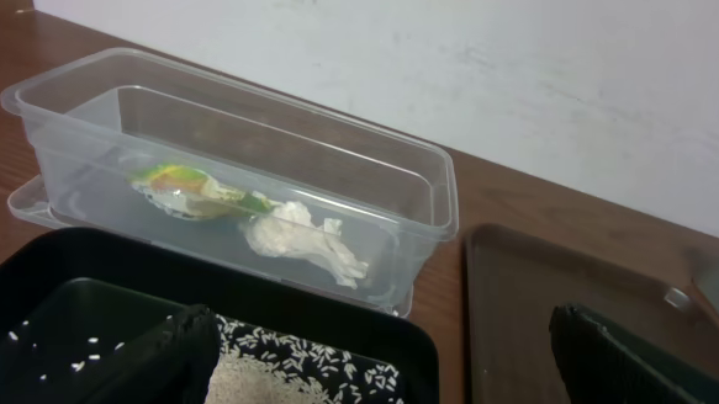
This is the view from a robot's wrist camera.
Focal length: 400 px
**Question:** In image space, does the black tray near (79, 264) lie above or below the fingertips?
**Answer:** above

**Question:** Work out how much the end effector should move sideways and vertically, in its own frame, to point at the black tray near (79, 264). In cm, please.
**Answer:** left 20.4 cm, then down 9.5 cm

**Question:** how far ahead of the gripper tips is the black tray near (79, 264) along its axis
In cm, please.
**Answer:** about 14.4 cm

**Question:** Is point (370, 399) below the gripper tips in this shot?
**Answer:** yes

